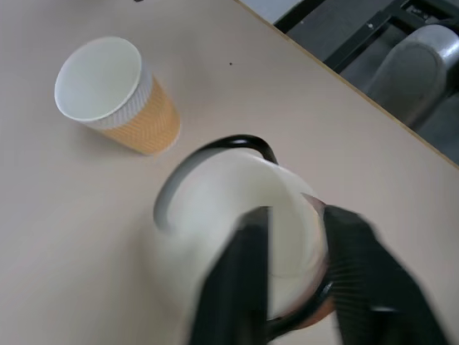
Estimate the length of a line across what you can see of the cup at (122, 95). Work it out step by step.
Real size ≈ 6.5 cm
Edge pixels: (103, 134), (141, 57)
Size in the image = √((141 - 103)² + (134 - 57)²) = 86 px
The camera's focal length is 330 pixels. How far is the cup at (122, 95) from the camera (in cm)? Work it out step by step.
Depth = focal length · real size / size in the image = 330 · 6.5 / 86 = 24.9 cm
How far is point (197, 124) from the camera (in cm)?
30.6
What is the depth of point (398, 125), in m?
0.272
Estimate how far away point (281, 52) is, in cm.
31.1
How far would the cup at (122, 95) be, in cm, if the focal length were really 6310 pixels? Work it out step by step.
Depth = focal length · real size / size in the image = 6310 · 6.5 / 86 = 476.9 cm
